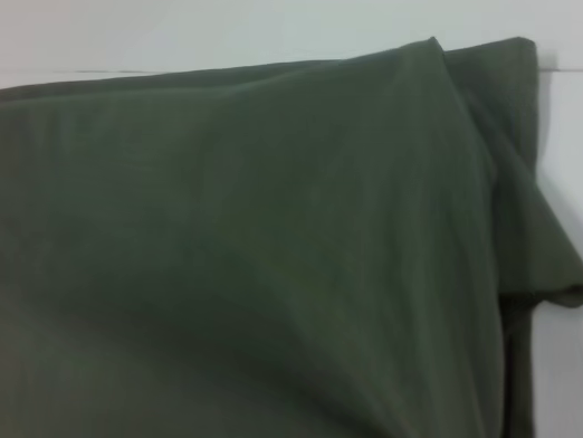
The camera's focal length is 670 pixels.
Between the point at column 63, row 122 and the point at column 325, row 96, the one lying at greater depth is the point at column 63, row 122.
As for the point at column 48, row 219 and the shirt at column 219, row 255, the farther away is the point at column 48, row 219.
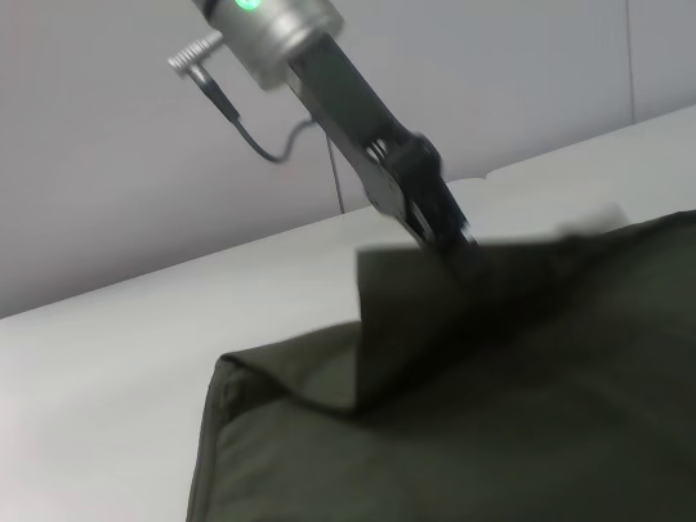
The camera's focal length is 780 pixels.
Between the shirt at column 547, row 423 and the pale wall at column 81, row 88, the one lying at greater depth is the pale wall.
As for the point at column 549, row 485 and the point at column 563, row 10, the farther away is the point at column 563, row 10.
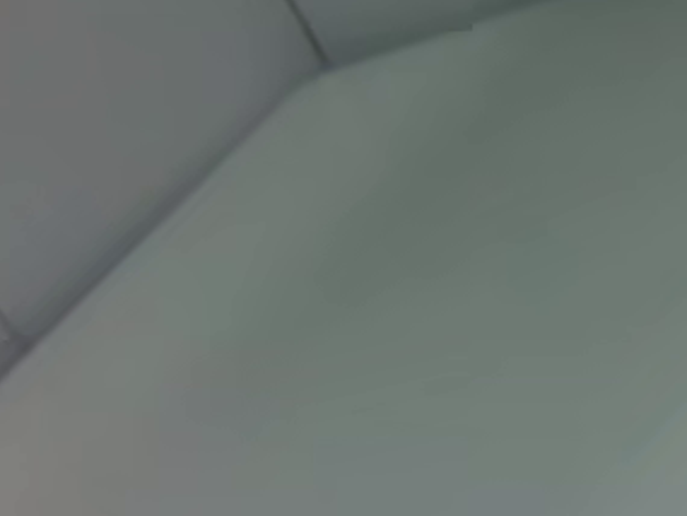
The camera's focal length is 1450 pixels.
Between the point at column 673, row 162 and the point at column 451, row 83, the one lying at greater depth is the point at column 451, row 83.
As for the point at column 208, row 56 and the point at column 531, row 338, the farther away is the point at column 208, row 56.
